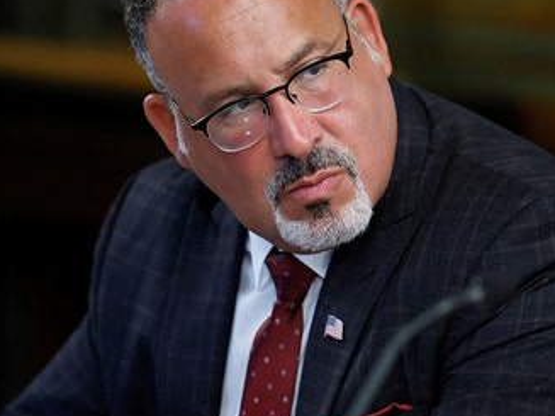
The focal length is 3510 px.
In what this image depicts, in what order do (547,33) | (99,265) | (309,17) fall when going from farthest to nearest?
(547,33) → (99,265) → (309,17)

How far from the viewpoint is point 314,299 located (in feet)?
16.0

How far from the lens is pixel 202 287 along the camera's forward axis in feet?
16.8

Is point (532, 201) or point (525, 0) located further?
point (525, 0)

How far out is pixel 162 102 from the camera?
4.78 m

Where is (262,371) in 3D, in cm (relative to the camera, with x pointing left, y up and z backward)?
(2, -23, -489)

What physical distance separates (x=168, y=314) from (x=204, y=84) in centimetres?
73

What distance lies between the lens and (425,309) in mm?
4637

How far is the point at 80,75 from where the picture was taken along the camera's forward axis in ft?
36.4

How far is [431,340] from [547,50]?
5.18 m

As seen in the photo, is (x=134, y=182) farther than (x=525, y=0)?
No

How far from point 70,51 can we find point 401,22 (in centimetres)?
148

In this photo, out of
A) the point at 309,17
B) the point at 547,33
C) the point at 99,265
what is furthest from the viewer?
the point at 547,33

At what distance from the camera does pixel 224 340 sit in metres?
5.02

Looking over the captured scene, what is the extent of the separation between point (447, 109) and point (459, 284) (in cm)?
56

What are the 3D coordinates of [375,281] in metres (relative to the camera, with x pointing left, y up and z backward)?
(-0.13, -0.10, -4.71)

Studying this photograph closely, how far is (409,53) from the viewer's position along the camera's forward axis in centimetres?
1021

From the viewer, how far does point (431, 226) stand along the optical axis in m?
4.70

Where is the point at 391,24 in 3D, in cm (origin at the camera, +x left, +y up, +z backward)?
(-33, 54, -1029)

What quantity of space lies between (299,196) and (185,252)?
0.75 meters

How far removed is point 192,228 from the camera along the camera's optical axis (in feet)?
17.2

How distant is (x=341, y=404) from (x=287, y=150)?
407 millimetres

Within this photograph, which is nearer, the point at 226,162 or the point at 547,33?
the point at 226,162
